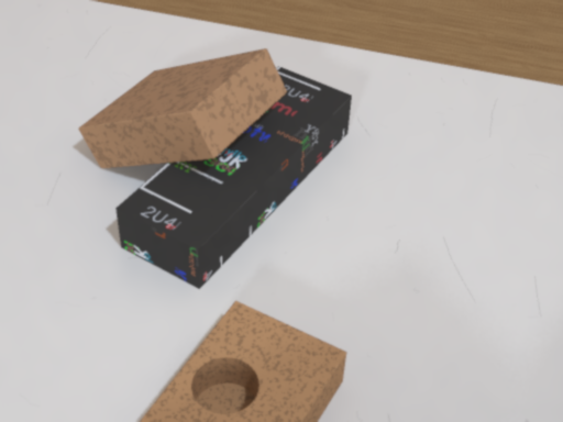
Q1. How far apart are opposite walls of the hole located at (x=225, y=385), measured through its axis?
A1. 2.3cm

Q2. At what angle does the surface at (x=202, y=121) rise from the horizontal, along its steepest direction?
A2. 60°

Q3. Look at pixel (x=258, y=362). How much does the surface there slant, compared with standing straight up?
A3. 90°

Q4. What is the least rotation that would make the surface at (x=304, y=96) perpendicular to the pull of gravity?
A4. 0°

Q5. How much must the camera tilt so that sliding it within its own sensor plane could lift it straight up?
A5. 44°

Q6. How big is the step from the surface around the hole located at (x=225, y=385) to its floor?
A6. 1.5cm

